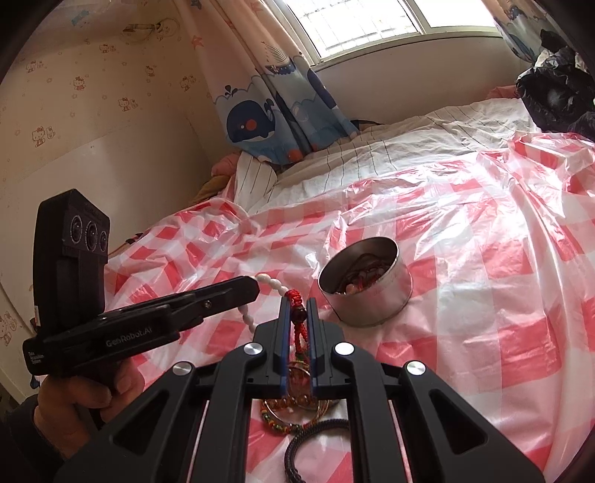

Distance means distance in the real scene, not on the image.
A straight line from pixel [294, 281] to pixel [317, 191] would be 42.0 cm long.
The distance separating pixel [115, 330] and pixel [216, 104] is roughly 108.3 cm.
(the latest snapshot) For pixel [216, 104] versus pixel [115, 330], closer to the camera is pixel [115, 330].
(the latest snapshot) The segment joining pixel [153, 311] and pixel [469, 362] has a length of 21.5 cm.
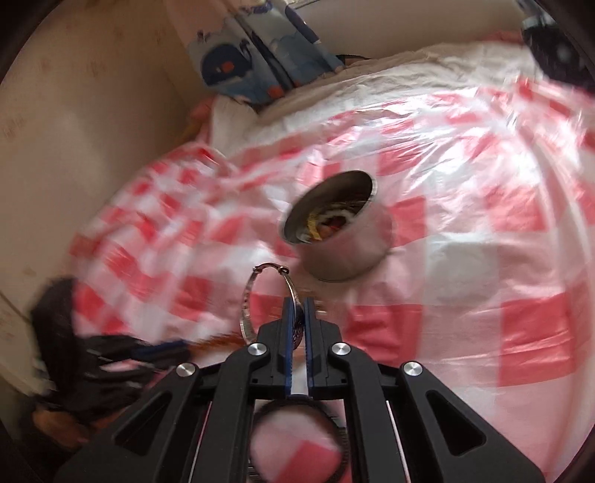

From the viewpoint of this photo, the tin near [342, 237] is 16.3 cm away.
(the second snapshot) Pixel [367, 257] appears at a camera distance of 17.5 cm.
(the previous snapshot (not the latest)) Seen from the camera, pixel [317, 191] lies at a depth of 67.6 cm.
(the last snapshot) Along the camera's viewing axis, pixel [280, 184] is 31.5 cm out.
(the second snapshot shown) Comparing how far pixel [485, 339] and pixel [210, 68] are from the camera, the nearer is pixel [485, 339].
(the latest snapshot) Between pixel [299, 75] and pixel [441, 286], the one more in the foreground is pixel [441, 286].
